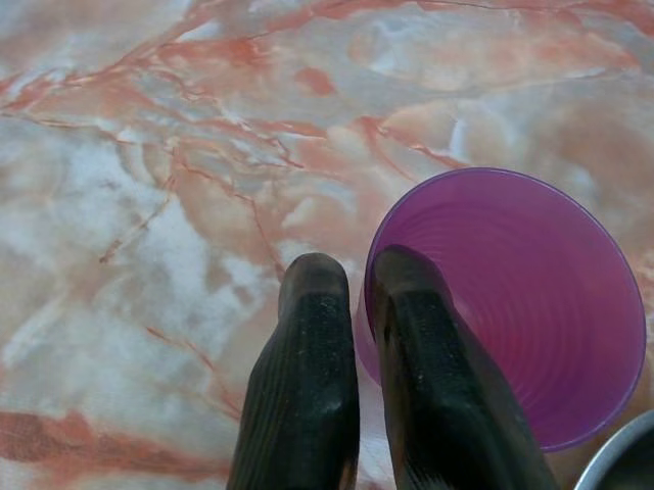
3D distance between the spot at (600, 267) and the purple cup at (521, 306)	3.0 cm.
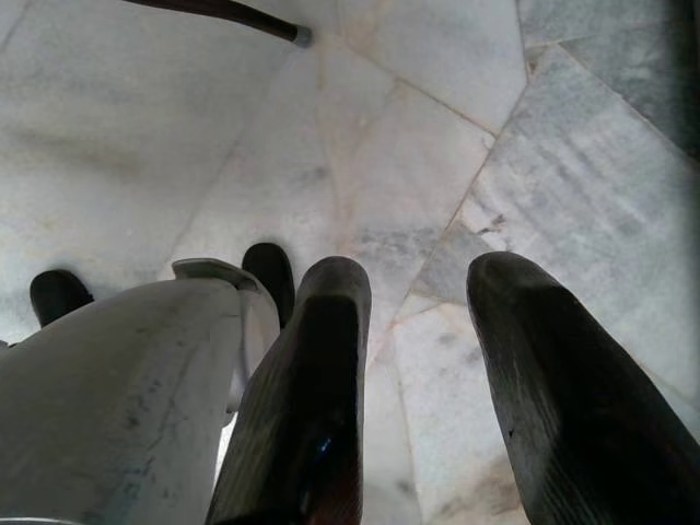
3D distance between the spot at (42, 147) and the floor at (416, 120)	50.6 cm.
